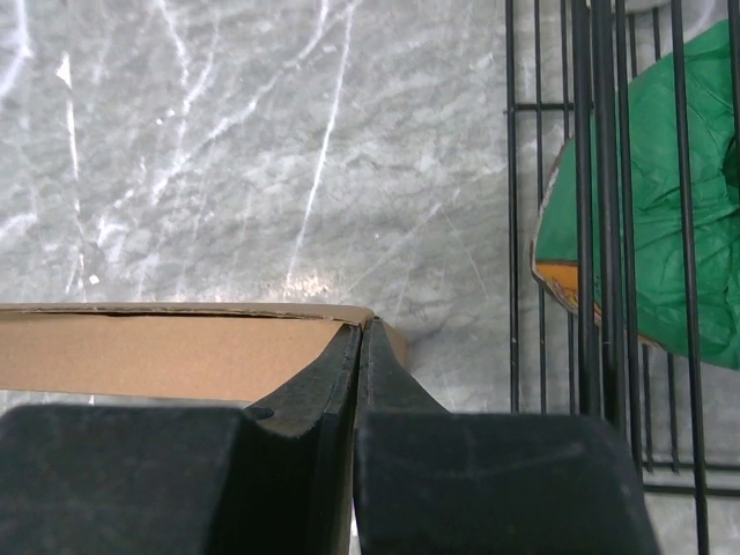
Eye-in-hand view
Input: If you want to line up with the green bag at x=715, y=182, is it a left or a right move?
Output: right
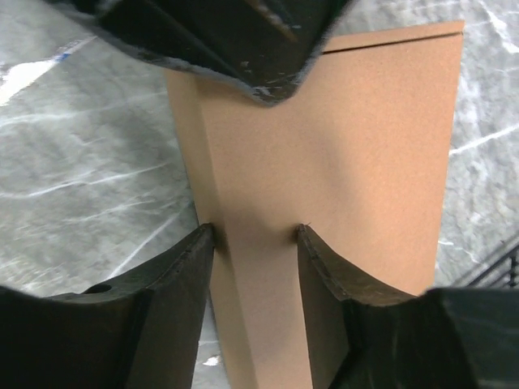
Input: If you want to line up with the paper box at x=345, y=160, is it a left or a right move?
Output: right
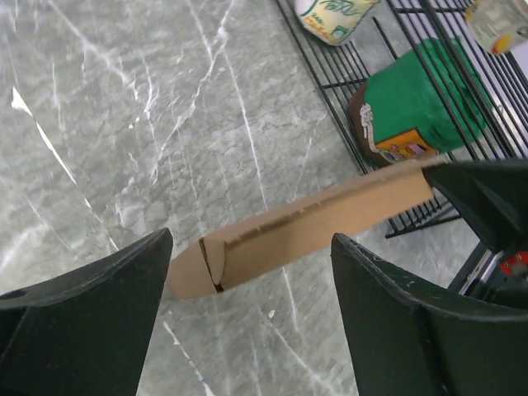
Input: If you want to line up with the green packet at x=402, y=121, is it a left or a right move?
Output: right
